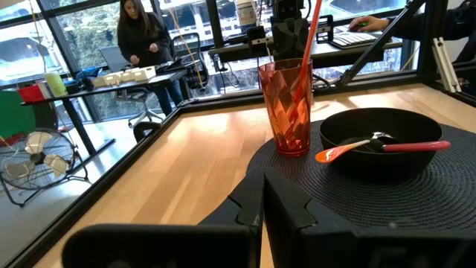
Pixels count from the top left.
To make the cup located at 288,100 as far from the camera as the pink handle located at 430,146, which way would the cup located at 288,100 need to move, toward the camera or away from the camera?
Toward the camera

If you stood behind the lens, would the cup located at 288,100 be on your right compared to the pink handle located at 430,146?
No

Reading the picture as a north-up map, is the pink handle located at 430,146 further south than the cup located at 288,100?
Yes

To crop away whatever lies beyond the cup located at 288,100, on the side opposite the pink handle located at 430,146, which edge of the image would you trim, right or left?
Left

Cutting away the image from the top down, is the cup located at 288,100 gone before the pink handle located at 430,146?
Yes

